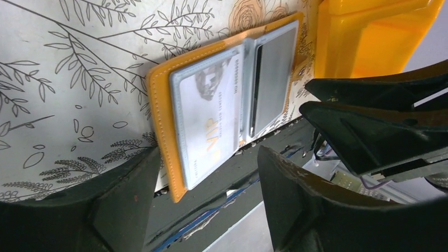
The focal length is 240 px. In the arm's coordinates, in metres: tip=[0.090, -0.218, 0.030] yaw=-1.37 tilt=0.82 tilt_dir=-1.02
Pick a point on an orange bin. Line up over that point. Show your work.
Orange bin: at (377, 17)
Where the gripper would land: (194, 140)
Gap right in the picture ≈ 0.157 m
Gap up in the picture ≈ 0.060 m
Picture right, in the arm's axes = (cos(yaw), sin(yaw)) = (cos(-1.37), sin(-1.37)) = (0.199, -0.980)
Picture up, in the arm's axes = (-sin(yaw), cos(yaw)) = (0.980, 0.199)
Move = gap right × picture right + gap up × picture up = 0.157 × (0.199, -0.980) + 0.060 × (0.980, 0.199) = (0.090, -0.142) m
Target = tip + move = (0.090, -0.218) + (0.090, -0.142) = (0.180, -0.360) m
Length of the move = √(0.090² + (-0.142)²) = 0.168 m
Lined up before the move (within 0.02 m)? 0.168 ≥ 0.02, so no
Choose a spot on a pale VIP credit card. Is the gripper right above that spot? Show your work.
Pale VIP credit card: at (208, 109)
Where the gripper would land: (194, 140)
Gap right in the picture ≈ 0.014 m
Gap up in the picture ≈ 0.018 m
Picture right, in the arm's axes = (cos(yaw), sin(yaw)) = (cos(-1.37), sin(-1.37)) = (0.199, -0.980)
Picture up, in the arm's axes = (-sin(yaw), cos(yaw)) = (0.980, 0.199)
Move = gap right × picture right + gap up × picture up = 0.014 × (0.199, -0.980) + 0.018 × (0.980, 0.199) = (0.020, -0.010) m
Target = tip + move = (0.090, -0.218) + (0.020, -0.010) = (0.110, -0.228) m
Length of the move = √(0.020² + (-0.010)²) = 0.022 m
Lined up (within 0.02 m)? 0.022 ≥ 0.02, so no
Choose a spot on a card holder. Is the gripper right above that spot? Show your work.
Card holder: at (218, 87)
Where the gripper would land: (194, 140)
Gap right in the picture ≈ 0.023 m
Gap up in the picture ≈ 0.030 m
Picture right, in the arm's axes = (cos(yaw), sin(yaw)) = (cos(-1.37), sin(-1.37)) = (0.199, -0.980)
Picture up, in the arm's axes = (-sin(yaw), cos(yaw)) = (0.980, 0.199)
Move = gap right × picture right + gap up × picture up = 0.023 × (0.199, -0.980) + 0.030 × (0.980, 0.199) = (0.034, -0.017) m
Target = tip + move = (0.090, -0.218) + (0.034, -0.017) = (0.124, -0.235) m
Length of the move = √(0.034² + (-0.017)²) = 0.038 m
Lined up (within 0.02 m)? 0.038 ≥ 0.02, so no
